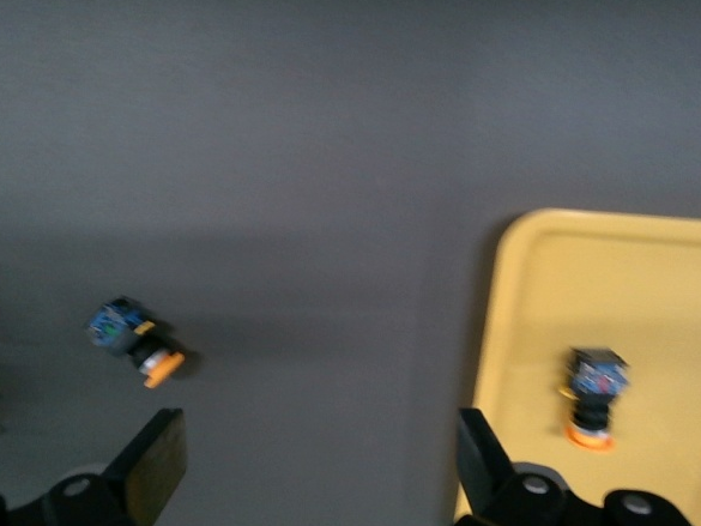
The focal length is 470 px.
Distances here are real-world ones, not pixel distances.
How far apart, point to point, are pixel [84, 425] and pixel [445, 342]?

14.2 inches.

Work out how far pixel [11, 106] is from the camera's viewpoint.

14.6 inches.

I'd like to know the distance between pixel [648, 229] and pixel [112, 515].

14.5 inches.

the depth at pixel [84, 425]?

17.8 inches.

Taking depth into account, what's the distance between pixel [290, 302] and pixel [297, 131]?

5.6 inches.

